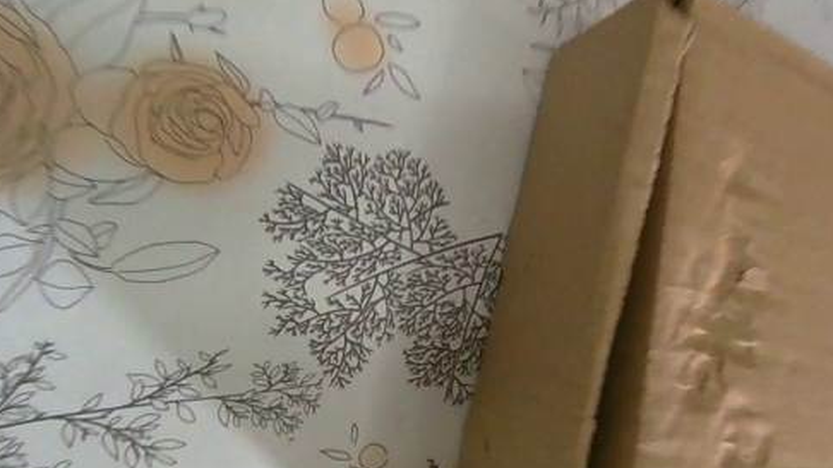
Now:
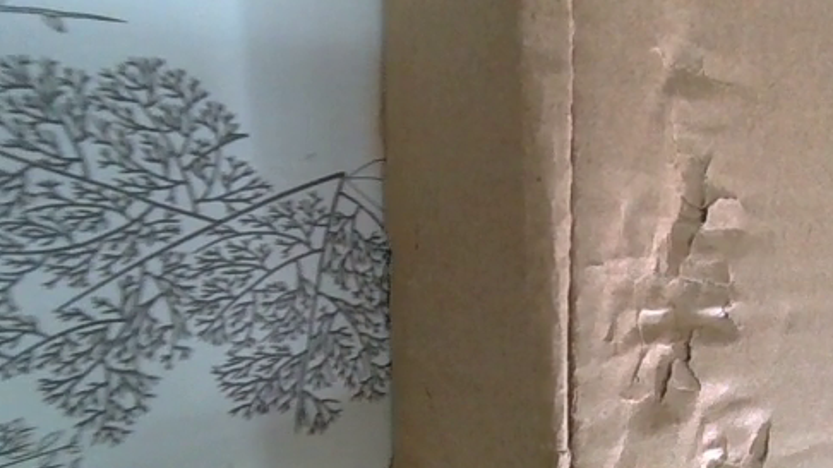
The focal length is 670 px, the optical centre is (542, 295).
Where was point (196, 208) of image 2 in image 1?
[412, 245]
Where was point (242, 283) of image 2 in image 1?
[429, 298]
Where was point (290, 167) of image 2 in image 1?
[470, 226]
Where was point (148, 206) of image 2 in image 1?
[386, 241]
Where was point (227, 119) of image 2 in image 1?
[439, 191]
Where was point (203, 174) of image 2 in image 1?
[420, 224]
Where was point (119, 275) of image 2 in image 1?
[362, 281]
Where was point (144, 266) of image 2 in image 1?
[377, 278]
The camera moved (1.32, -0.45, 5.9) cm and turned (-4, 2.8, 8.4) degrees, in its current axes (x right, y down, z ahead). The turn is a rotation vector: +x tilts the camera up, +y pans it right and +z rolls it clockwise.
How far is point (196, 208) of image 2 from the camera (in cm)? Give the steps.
In image 1: (412, 245)
Lens distortion: small
Without the rotation = (412, 245) rotated by (4, -2.8, -8.4) degrees = (367, 219)
Parallax in x = 367 − 196 = 171 px
Pixels from centre = 367 − 542 = -175 px
Depth = (focal length × move right − pixels from centre × move ahead) / parallax = (670 × 1.32 − (-175) × 5.9) / 171 = (884.4 − (-1032.5)) / 171 = 1916.9 / 171 = 11.2 cm
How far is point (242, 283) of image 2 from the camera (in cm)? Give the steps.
In image 1: (429, 298)
Lens distortion: small
Without the rotation = (429, 298) rotated by (4, -2.8, -8.4) degrees = (393, 270)
Parallax in x = 393 − 242 = 151 px
Pixels from centre = 393 − 542 = -149 px
Depth = (focal length × move right − pixels from centre × move ahead) / parallax = (670 × 1.32 − (-149) × 5.9) / 151 = (884.4 − (-879.1)) / 151 = 1763.5 / 151 = 11.7 cm
